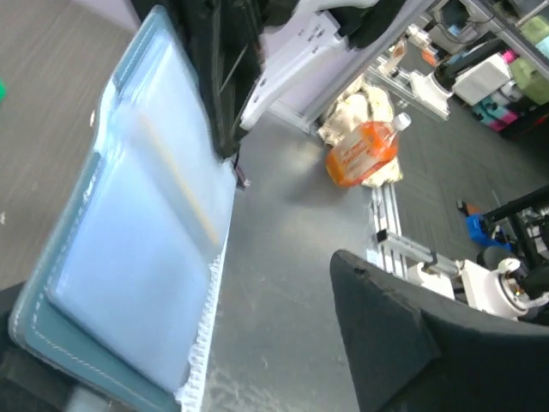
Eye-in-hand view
Question: At a 7 cm opening, is the orange bottle narrow enough for the gripper fingers?
Answer: no

Question: which direction does the orange bottle have to move sideways to be centered in the pic?
Answer: left

